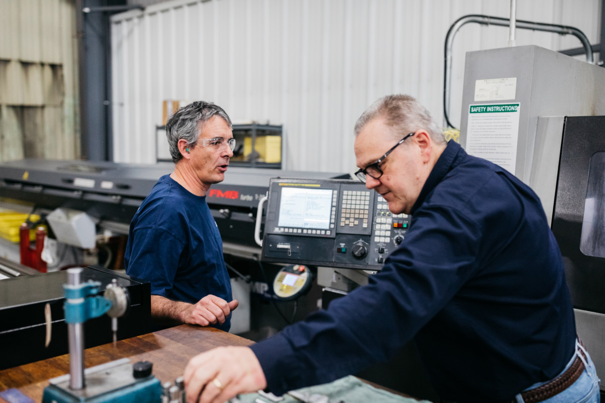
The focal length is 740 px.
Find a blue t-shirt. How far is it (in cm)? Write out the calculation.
Position in the image: (177, 246)
Edge pixels: (152, 190), (217, 327)
Size in the image = √((217 − 152)² + (327 − 190)²) = 152 px
Actual size ≈ 47.4 cm
Distance from the camera = focal length × actual size / size in the image = 740 × 47.4 / 152 = 230.8 cm
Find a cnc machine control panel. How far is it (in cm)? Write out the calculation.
Position in the image: (329, 224)
Edge pixels: (265, 218), (406, 231)
Size in the image = √((406 − 265)² + (231 − 218)²) = 142 px
Actual size ≈ 51.0 cm
Distance from the camera = focal length × actual size / size in the image = 740 × 51.0 / 142 = 265.8 cm
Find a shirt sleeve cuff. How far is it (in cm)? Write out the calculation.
Position in the image: (276, 362)
Edge pixels: (271, 337), (281, 394)
Size in the image = √((281 − 271)² + (394 − 337)²) = 58 px
Actual size ≈ 12.3 cm
Distance from the camera = focal length × actual size / size in the image = 740 × 12.3 / 58 = 156.9 cm
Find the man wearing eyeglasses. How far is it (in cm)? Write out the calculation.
Position in the image: (185, 224)
Edge pixels: (178, 322), (196, 103)
Size in the image = √((196 − 178)² + (322 − 103)²) = 220 px
Actual size ≈ 69.1 cm
Distance from the camera = focal length × actual size / size in the image = 740 × 69.1 / 220 = 232.4 cm
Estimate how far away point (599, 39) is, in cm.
346.8
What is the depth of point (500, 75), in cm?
233.3
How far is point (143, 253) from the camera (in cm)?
222.1
